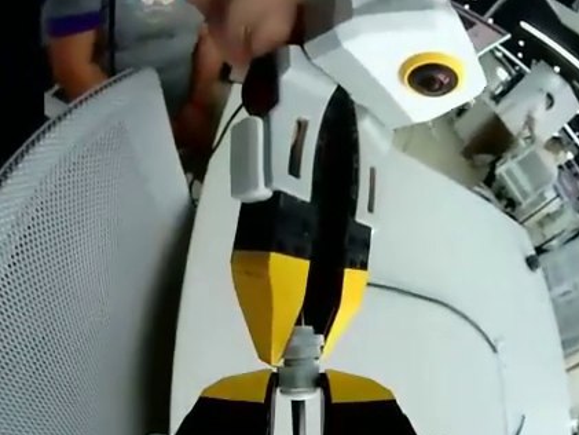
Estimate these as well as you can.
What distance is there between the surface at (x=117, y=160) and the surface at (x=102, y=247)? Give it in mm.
As the crow flies, the surface at (x=117, y=160) to the surface at (x=102, y=247) is 70 millimetres.
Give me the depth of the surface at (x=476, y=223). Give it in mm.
The depth of the surface at (x=476, y=223) is 655 millimetres.
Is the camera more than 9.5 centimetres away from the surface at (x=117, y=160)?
yep
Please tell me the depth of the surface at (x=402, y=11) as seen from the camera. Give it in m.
The depth of the surface at (x=402, y=11) is 0.073 metres.
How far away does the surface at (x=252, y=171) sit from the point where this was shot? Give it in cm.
In this image, the depth of the surface at (x=252, y=171) is roughly 10.7 centimetres.
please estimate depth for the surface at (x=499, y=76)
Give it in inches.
The depth of the surface at (x=499, y=76) is 145.1 inches.
